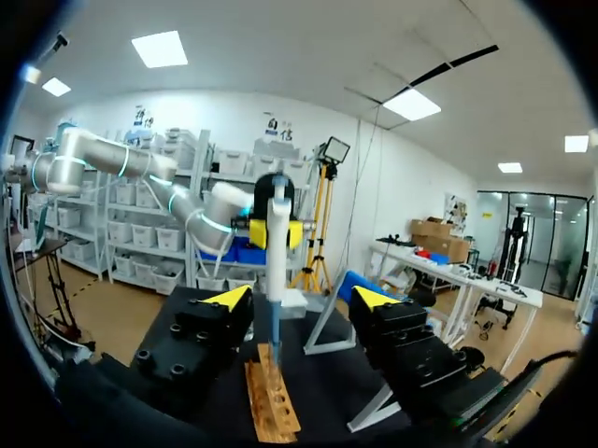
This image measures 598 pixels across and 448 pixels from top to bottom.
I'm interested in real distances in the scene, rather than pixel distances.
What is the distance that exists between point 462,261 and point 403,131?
2.52m

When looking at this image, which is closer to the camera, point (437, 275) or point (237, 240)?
point (437, 275)

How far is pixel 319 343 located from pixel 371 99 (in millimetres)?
2623

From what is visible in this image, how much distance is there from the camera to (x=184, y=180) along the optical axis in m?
2.00

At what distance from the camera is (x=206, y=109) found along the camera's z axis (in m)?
2.08

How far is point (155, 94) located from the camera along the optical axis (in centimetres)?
180.6

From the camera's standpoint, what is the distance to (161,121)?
1.90 meters

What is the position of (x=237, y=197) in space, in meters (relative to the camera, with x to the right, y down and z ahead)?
(-0.151, -0.048, 0.438)

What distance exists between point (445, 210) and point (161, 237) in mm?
4986

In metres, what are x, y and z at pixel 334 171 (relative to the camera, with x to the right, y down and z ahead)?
(0.336, -0.506, 2.079)

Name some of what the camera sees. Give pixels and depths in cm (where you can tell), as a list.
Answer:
- pipette [277,243]: 20.8 cm
- rack [270,405]

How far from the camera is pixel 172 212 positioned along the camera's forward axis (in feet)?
1.64

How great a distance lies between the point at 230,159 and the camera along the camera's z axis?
68.85 inches

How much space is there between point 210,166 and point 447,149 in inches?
160.46

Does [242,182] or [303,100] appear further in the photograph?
[303,100]

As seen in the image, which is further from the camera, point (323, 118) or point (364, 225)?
point (364, 225)

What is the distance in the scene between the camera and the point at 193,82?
187.0cm

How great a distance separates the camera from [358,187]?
9.208ft
